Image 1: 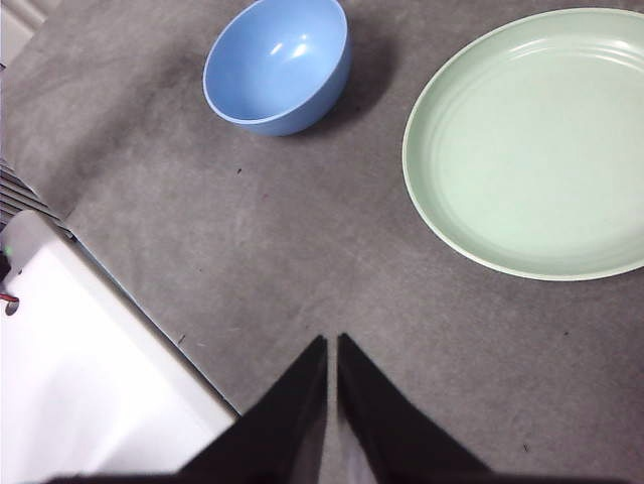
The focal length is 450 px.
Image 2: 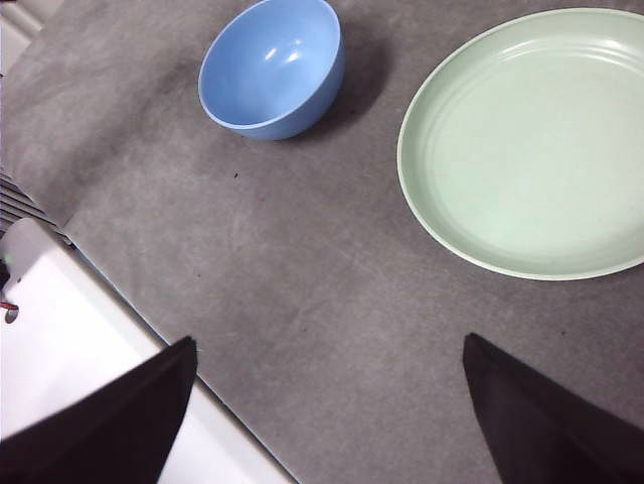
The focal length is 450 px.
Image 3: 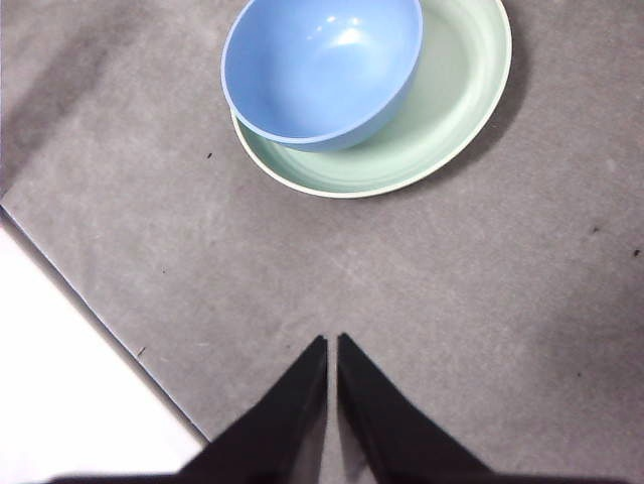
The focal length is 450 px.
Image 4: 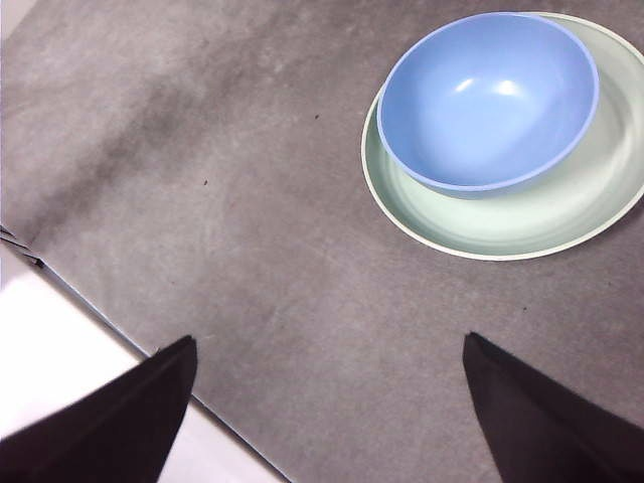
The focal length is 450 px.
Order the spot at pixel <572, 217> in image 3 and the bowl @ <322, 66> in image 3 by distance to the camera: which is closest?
spot at pixel <572, 217> in image 3
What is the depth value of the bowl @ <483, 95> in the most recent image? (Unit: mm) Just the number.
366
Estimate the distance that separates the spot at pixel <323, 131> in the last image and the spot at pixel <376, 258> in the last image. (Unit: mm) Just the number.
134
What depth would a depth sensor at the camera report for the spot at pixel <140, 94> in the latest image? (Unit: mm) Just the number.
517
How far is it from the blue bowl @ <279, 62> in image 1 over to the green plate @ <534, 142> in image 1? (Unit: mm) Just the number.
252
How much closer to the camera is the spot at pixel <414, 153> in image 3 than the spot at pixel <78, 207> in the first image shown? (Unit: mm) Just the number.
180
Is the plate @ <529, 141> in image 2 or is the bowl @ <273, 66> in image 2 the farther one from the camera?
bowl
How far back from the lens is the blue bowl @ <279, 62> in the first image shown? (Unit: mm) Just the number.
447
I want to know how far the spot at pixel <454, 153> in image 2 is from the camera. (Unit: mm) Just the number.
349
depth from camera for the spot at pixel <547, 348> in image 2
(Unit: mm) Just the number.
279
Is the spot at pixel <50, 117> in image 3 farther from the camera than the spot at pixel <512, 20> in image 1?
yes
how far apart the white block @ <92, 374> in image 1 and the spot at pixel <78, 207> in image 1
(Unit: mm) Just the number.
189
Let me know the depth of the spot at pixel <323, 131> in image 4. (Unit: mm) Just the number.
408
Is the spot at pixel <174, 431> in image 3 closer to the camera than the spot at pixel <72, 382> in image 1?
yes
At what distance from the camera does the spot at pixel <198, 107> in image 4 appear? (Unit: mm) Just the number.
476
